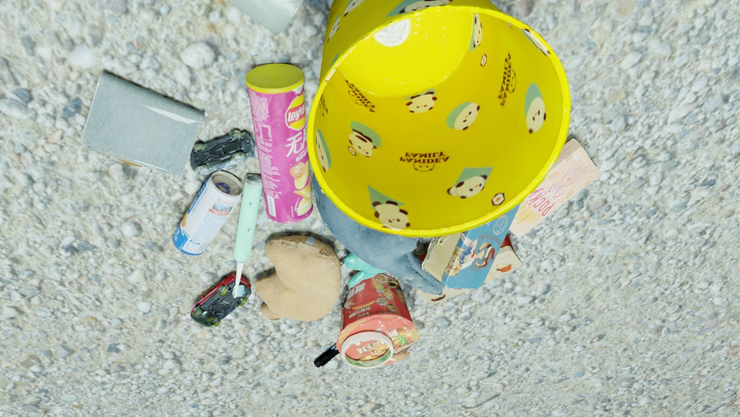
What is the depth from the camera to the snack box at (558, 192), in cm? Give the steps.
Opposite edges: (509, 229), (593, 163)
Physical size across the line of sight ≈ 16.1 cm
Size in pixels = √((593 - 509)² + (229 - 163)²) = 107 px
Focal length ≈ 530 px
Depth = focal length × physical size / size in pixels = 530 × 16.1 / 107 = 79.7 cm
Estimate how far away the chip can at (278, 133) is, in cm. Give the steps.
Opposite edges: (273, 63), (284, 223)
Physical size across the line of sight ≈ 21.2 cm
Size in pixels = √((284 - 273)² + (223 - 63)²) = 160 px
Depth = focal length × physical size / size in pixels = 530 × 21.2 / 160 = 70.2 cm
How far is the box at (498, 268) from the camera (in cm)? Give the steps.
Opposite edges: (417, 291), (519, 267)
Physical size across the line of sight ≈ 17.3 cm
Size in pixels = √((519 - 417)² + (291 - 267)²) = 105 px
Depth = focal length × physical size / size in pixels = 530 × 17.3 / 105 = 87.3 cm
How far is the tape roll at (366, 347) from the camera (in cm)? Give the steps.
Opposite edges: (340, 350), (393, 350)
Physical size across the line of sight ≈ 8.7 cm
Size in pixels = 393 - 340 = 53 px
Depth = focal length × physical size / size in pixels = 530 × 8.7 / 53 = 87.0 cm
